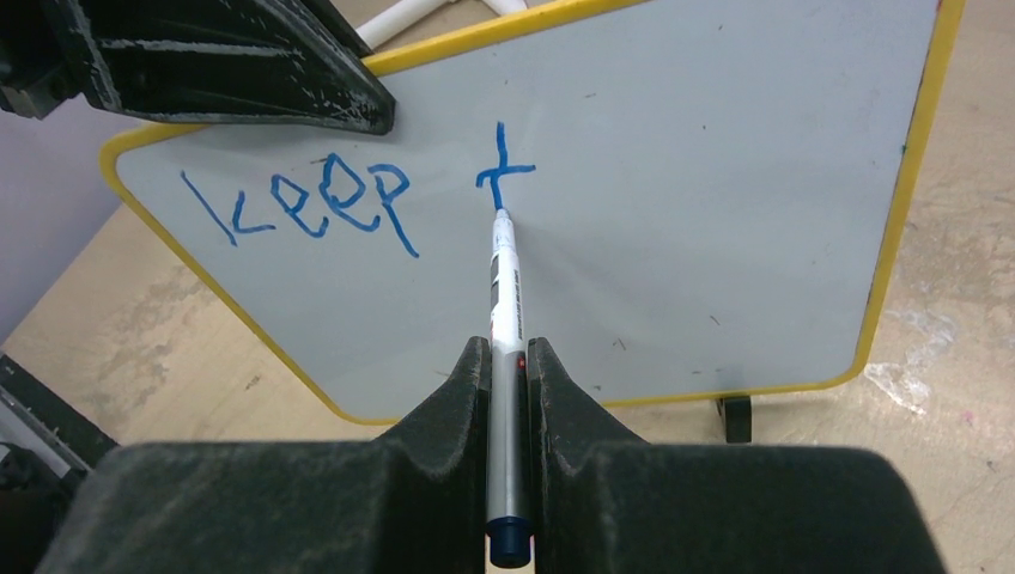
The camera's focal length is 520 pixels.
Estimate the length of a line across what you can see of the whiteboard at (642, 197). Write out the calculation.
Actual size: about 29.6 cm
Edges: (161, 234), (913, 177)
Apparent size = sqrt((913 - 161)^2 + (234 - 177)^2) = 754 px
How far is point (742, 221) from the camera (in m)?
0.20
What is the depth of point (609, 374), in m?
0.27
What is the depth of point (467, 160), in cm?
18.8
